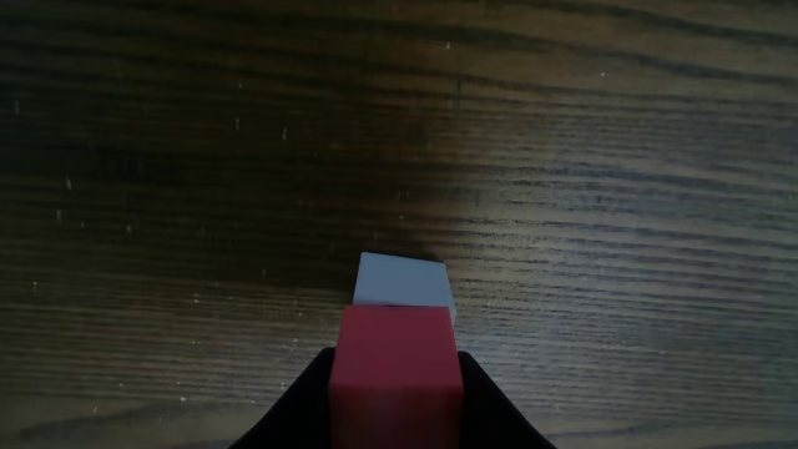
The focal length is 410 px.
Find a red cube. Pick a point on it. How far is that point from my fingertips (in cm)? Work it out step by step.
Where the fingertips would meet: at (391, 375), depth ~ 9.6 cm
Red cube: at (394, 379), depth ~ 7.8 cm
Forward = object depth - fingertip depth = 7.8 - 9.6 = -1.8 cm
Right of the fingertips ~ 0.1 cm
Down from the fingertips ~ -0.6 cm
Straight-line distance = sqrt(forward**2 + right**2 + down**2) = sqrt((-1.8)**2 + 0.1**2 + (-0.6)**2) = 1.9 cm
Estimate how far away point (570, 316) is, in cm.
13.2
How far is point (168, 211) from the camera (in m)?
0.120
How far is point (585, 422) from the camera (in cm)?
14.6
